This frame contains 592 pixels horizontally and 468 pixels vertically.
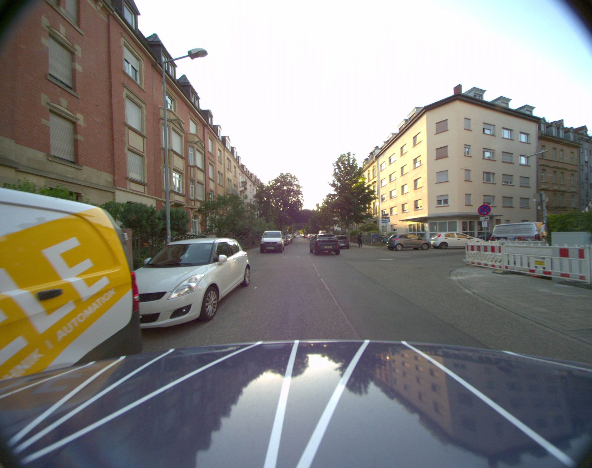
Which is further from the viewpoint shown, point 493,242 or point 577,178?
point 577,178

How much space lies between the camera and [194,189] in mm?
21994

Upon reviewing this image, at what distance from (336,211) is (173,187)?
17.6 metres

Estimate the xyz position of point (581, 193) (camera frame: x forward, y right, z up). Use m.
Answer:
(32.67, 44.61, 6.78)

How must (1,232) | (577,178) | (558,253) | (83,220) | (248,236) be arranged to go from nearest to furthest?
(1,232) → (83,220) → (558,253) → (248,236) → (577,178)

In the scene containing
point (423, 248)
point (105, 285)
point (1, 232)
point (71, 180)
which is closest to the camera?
point (1, 232)

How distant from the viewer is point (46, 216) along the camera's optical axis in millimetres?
4165

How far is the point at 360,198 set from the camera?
958 inches

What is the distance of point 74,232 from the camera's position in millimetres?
1515

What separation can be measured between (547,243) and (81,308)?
38.4 ft

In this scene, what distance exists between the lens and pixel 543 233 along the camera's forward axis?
7.27 meters

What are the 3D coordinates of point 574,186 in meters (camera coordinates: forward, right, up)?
(31.79, 42.42, 7.65)

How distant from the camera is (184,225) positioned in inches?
366

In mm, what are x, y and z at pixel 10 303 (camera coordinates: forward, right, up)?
(1178, -1622, -380)

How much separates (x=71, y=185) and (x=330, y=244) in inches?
555

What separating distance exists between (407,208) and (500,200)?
10.0 meters

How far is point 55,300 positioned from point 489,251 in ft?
37.2

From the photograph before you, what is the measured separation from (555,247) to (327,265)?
26.0 ft

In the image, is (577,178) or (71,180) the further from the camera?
(577,178)

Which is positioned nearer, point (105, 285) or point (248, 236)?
point (105, 285)

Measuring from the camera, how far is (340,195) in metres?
22.1

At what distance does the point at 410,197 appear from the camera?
95.1ft

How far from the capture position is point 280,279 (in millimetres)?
7512
